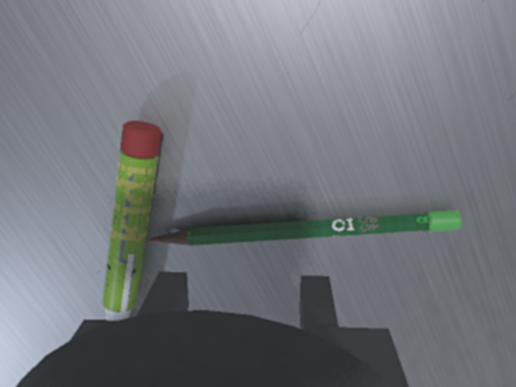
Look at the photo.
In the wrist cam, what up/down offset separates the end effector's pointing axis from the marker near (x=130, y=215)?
Up 0.003 metres.
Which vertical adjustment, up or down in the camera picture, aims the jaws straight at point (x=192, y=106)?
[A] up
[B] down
[A] up
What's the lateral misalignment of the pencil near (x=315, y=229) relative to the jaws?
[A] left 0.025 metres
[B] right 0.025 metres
[B] right 0.025 metres
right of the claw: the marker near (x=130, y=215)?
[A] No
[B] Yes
[A] No
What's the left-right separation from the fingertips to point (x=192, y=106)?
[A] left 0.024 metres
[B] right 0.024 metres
[A] left 0.024 metres
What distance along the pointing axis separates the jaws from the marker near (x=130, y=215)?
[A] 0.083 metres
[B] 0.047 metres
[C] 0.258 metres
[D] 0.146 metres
[B] 0.047 metres
